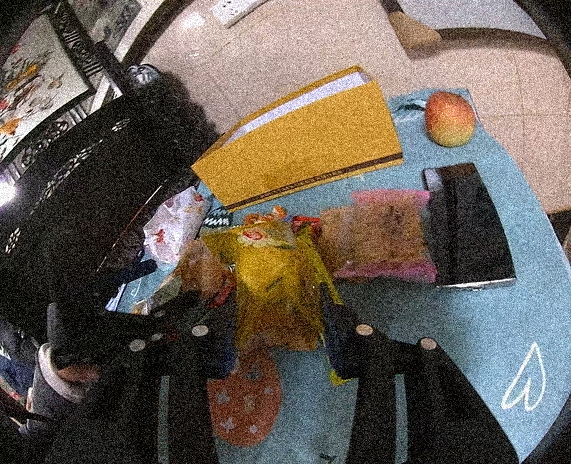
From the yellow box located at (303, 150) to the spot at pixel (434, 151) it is 18.8 centimetres.
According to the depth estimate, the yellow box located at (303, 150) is 28.2 centimetres from the camera.
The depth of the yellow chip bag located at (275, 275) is 12.8 centimetres.
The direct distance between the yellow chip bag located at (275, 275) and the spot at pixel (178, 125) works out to 60.3 centimetres.
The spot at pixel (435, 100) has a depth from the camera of 19.2 centimetres.
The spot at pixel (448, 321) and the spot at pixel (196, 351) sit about 15.6 centimetres from each other.
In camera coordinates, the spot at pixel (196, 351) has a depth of 6.3 centimetres.
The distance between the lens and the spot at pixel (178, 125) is 52.9 centimetres.
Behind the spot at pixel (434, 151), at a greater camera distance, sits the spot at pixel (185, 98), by 30.3 centimetres.
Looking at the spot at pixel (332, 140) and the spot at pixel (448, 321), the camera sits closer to the spot at pixel (448, 321).
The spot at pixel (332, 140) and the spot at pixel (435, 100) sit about 15.8 centimetres from each other.
